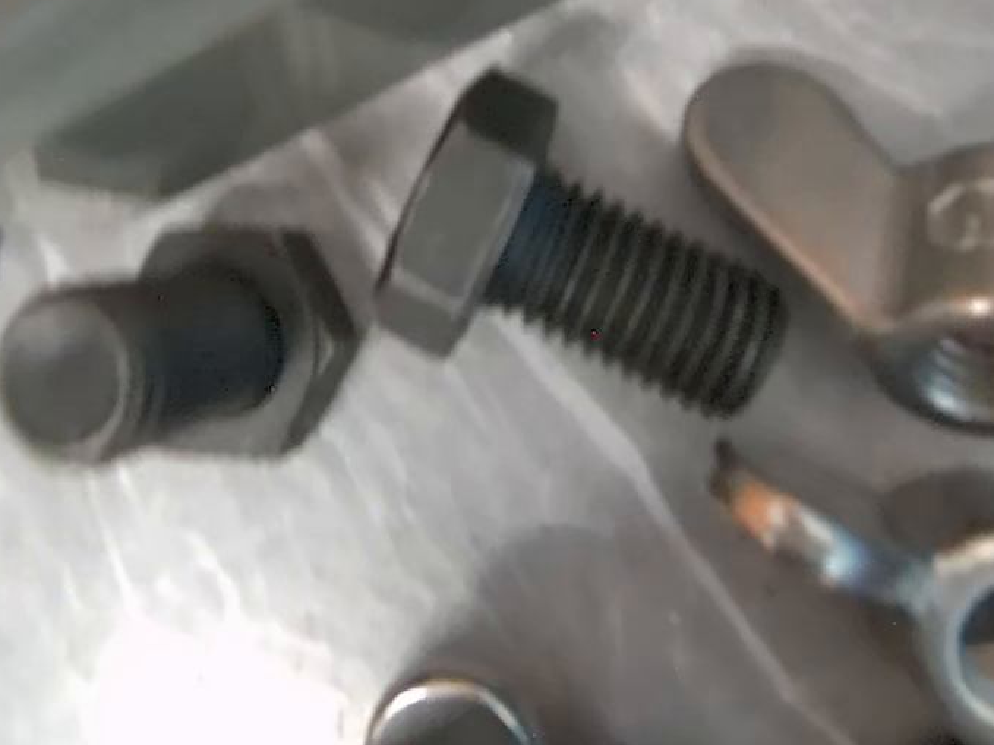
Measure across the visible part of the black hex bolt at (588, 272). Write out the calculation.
Physical span ≈ 3.3 cm
Edges: (416, 188), (772, 362)
Span in the image = sqrt((772 - 416)^2 + (362 - 188)^2) = 396 px
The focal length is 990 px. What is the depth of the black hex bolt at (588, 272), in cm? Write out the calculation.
Depth = focal length * physical span / span in the image = 990 * 3.3 / 396 = 8.2 cm
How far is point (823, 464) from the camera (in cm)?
9.5
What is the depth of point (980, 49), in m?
0.09
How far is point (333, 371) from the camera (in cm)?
9.9
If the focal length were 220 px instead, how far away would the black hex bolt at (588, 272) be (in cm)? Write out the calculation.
Depth = focal length * physical span / span in the image = 220 * 3.3 / 396 = 1.8 cm
